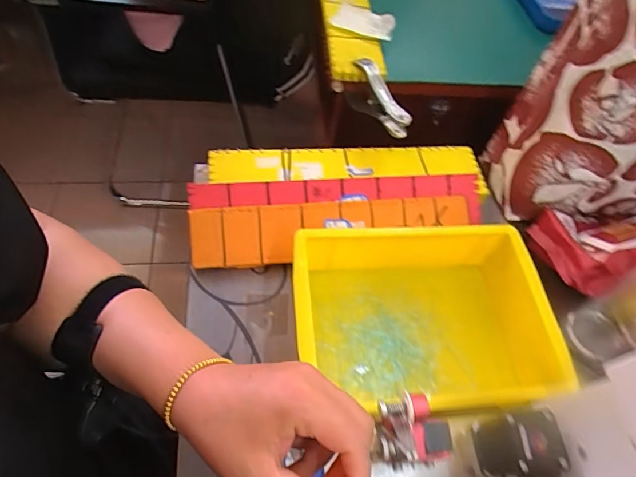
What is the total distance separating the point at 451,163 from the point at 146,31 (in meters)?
0.81

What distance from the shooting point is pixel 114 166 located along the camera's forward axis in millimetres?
1994

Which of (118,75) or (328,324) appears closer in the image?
(328,324)

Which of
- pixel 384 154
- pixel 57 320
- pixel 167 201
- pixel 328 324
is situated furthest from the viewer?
pixel 167 201

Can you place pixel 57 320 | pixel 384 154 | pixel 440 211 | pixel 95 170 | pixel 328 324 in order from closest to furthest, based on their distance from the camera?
pixel 57 320, pixel 328 324, pixel 440 211, pixel 384 154, pixel 95 170

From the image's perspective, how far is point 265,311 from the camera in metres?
0.45

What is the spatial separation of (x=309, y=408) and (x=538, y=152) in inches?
16.44

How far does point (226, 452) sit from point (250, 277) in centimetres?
24.9

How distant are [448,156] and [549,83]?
155mm

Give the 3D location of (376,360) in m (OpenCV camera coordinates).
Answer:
(0.061, 0.126, 0.422)

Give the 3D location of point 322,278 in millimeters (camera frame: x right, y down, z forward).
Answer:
(6, 46, 466)

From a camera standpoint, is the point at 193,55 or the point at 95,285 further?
the point at 193,55

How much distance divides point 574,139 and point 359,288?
0.28m

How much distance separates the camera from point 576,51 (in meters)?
0.42

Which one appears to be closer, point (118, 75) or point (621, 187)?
point (621, 187)

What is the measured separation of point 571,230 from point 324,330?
1.100 ft

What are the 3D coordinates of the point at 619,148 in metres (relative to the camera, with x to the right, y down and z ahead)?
(0.314, -0.093, 0.426)

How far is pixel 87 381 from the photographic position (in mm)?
317

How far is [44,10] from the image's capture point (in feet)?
3.02

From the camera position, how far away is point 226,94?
111.0 centimetres

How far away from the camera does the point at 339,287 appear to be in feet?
1.51

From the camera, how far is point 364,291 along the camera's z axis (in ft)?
1.51

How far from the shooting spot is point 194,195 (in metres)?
0.48
